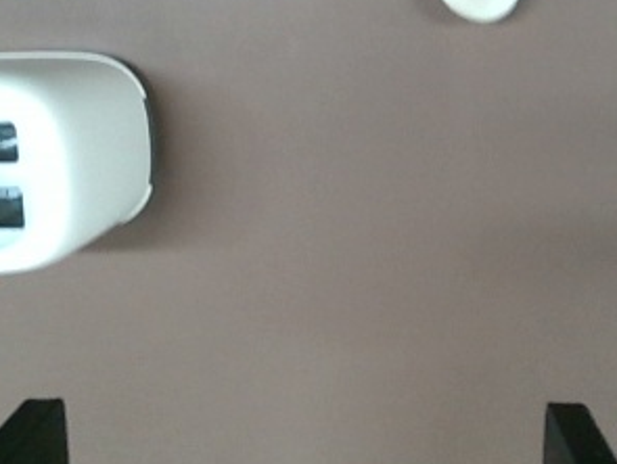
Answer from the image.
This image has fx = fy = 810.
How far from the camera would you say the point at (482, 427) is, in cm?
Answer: 67.8 cm.
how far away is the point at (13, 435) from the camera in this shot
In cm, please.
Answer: 14.2 cm.
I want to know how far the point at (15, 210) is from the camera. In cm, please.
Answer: 54.5 cm.
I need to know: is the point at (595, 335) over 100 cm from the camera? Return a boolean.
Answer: False
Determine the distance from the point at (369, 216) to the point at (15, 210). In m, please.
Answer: 0.260 m.
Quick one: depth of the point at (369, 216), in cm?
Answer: 64.3 cm.
